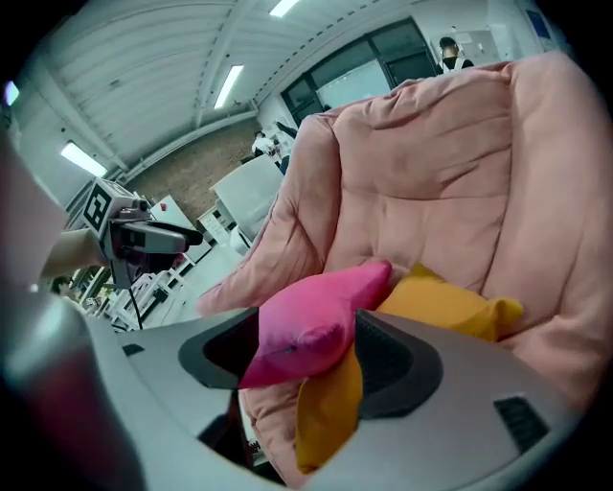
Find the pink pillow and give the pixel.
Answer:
(316, 320)

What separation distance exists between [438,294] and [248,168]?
1.098 meters

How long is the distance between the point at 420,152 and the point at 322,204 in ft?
0.808

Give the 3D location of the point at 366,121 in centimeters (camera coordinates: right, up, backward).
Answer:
(11.8, 24.0, -22.6)

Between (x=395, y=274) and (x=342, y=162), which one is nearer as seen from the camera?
(x=395, y=274)

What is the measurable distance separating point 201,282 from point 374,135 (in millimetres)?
2758

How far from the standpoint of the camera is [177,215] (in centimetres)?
243.1

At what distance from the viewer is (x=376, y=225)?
0.299 meters

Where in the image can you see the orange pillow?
(444,307)

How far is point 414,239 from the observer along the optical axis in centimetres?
23.3

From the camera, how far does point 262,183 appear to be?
0.927 meters

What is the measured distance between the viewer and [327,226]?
386mm

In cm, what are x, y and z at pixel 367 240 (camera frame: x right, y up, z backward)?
(14.0, 0.4, -32.2)

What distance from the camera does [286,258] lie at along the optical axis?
37.2 cm

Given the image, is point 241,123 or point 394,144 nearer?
point 394,144

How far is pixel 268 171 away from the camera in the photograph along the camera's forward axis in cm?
93.2

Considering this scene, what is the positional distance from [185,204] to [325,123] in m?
4.108

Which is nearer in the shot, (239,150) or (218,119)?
(218,119)

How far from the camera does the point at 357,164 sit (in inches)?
11.36
